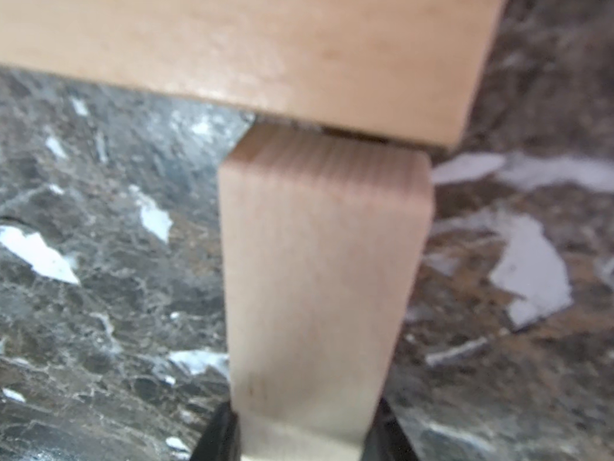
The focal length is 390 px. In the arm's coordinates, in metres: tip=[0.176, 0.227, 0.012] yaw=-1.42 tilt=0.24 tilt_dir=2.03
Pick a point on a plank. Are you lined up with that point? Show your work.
Plank: at (320, 366)
Where the gripper would land: (300, 422)
Error right in the picture ~ 0.006 m
Error up in the picture ~ 0.032 m
Picture right, in the arm's axes = (cos(yaw), sin(yaw)) = (cos(-1.42), sin(-1.42)) = (0.150, -0.989)
Picture up, in the arm's axes = (-sin(yaw), cos(yaw)) = (0.989, 0.150)
Move = error right * picture right + error up * picture up = 0.006 * (0.150, -0.989) + 0.032 * (0.989, 0.150) = (0.033, -0.001) m
New position = tip + move = (0.176, 0.227) + (0.033, -0.001) = (0.209, 0.226) m
Distance to move = sqrt(0.033**2 + (-0.001)**2) = 0.033 m
Lined up (within 0.02 m)? 0.033 >= 0.02, so no
